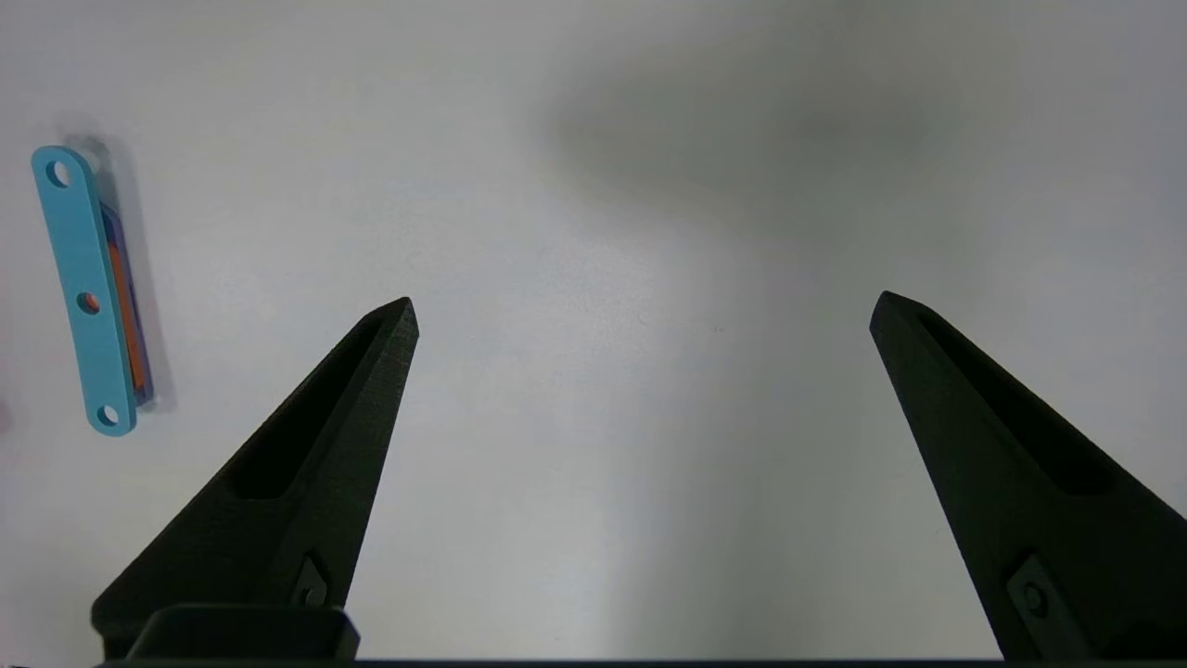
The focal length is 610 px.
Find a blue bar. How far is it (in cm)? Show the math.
Pixel: (84, 287)
Opposite edges: (57, 147), (120, 434)
Size in the image = √((120 - 57)² + (434 - 147)²) = 294 px
Real size ≈ 11.7 cm
Depth = focal length × real size / size in the image = 610 × 11.7 / 294 = 24.3 cm
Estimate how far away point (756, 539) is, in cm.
25.4
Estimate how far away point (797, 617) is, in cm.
26.4
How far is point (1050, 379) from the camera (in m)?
0.22
